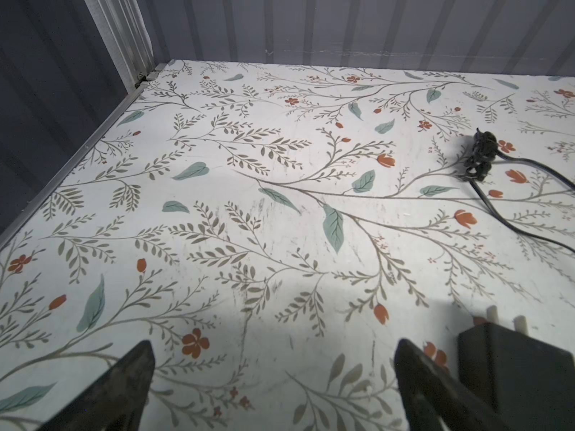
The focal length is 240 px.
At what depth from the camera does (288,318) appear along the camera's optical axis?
14.2 cm

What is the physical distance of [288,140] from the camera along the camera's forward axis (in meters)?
0.240

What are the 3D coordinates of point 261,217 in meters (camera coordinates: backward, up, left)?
(-0.185, -0.001, 0.020)

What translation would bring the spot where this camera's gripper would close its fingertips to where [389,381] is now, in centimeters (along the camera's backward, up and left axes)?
(-3.3, -2.8, -5.8)

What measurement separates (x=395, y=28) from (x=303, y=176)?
0.895ft

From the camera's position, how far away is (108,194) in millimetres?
195

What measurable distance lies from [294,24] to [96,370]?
40.9 centimetres

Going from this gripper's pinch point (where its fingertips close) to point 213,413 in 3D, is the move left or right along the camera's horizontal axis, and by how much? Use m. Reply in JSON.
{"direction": "left", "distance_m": 0.030}

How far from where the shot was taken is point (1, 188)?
8.74 inches

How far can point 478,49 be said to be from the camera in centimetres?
34.6

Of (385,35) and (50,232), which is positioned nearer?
(50,232)

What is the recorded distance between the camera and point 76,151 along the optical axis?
29.6 centimetres

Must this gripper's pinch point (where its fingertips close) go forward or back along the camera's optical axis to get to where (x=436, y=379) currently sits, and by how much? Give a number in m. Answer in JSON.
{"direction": "back", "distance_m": 0.020}

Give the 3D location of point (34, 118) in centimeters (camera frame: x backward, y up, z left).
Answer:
(-24.6, 9.8, 27.3)

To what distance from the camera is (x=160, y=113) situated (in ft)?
0.869

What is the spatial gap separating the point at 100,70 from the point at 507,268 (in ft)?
1.584

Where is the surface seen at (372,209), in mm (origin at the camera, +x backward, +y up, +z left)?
(-192, 5, -65)

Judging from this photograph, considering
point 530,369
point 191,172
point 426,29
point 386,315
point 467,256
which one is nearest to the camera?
point 530,369

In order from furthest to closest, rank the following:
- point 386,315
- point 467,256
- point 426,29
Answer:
point 426,29 > point 467,256 > point 386,315

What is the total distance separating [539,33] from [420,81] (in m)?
0.167

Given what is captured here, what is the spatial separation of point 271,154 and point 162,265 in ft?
0.424

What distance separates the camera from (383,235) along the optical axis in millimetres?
178

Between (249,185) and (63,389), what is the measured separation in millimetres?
160

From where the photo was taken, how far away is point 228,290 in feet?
0.495

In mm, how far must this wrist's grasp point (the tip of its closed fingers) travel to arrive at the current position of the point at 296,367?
43

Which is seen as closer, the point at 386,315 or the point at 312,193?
the point at 386,315

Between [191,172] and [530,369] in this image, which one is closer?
[530,369]
